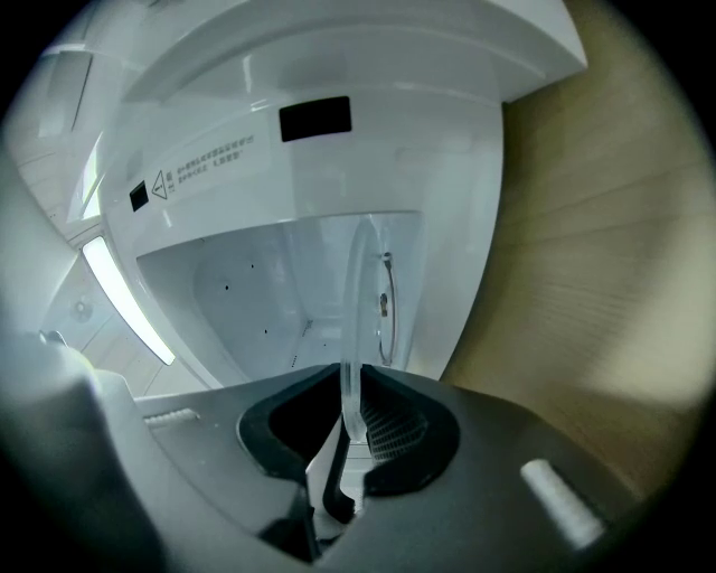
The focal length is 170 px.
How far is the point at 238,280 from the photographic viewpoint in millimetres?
230

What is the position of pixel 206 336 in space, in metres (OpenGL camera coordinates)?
(-0.168, -0.060, -0.150)

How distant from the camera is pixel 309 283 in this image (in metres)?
0.430

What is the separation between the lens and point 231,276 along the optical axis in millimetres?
212

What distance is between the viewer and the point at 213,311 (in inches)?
6.70

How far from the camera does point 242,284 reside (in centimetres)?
23.7

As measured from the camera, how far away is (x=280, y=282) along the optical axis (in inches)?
14.29

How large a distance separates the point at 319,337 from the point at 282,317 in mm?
105

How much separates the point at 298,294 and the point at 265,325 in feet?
0.495

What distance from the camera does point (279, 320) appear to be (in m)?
0.354

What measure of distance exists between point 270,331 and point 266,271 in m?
0.121

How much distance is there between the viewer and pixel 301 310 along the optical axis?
443 millimetres

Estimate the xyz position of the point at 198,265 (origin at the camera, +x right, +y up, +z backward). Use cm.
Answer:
(-18.0, 2.1, -15.2)

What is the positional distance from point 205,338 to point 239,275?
114 mm

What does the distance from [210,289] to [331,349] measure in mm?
286

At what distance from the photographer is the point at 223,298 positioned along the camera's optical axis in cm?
19.3

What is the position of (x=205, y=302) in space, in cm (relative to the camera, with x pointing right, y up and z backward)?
(-17.5, -2.2, -15.8)
